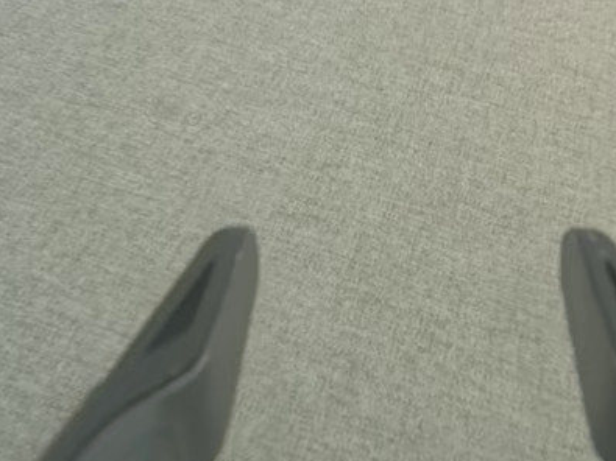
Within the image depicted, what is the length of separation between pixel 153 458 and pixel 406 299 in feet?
0.364

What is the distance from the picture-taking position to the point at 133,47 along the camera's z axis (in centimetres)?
23.3

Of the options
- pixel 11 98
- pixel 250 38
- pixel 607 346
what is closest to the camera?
pixel 607 346

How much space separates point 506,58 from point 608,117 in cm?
3.9

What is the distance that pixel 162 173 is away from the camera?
201mm

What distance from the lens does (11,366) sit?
0.551 feet

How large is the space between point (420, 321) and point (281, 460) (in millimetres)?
45

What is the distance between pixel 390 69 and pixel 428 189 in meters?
0.050

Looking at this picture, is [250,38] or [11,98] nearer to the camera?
[11,98]

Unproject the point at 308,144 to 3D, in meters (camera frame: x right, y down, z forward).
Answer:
(0.000, -0.024, 0.211)

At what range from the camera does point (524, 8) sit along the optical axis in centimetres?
26.2

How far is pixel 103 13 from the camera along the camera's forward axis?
244 mm

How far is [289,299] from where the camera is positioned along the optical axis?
0.180m

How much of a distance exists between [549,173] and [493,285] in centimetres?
4.4

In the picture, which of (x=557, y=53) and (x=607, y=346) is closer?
(x=607, y=346)

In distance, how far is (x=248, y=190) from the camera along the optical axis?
199 mm

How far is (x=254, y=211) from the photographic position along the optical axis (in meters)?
0.195

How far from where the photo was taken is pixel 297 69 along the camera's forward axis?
231 mm

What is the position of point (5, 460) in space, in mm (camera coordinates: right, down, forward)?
(-59, 45, 157)

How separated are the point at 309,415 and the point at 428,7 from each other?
156 mm

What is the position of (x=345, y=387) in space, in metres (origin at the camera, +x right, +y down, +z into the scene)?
(0.009, 0.034, 0.168)

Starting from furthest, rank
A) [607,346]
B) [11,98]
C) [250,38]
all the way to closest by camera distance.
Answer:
[250,38]
[11,98]
[607,346]
